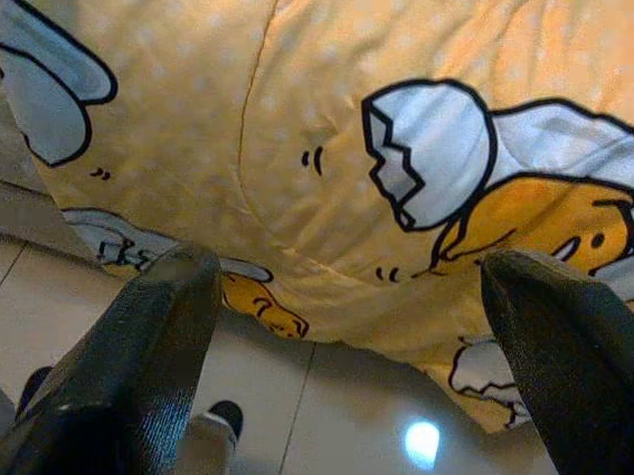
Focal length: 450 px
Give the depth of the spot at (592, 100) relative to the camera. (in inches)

approx. 12.0 in

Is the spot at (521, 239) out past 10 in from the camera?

yes

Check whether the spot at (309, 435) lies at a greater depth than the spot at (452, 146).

yes

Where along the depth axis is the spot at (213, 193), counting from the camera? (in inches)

approx. 15.4 in

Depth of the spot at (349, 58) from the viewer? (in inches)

approx. 11.8 in

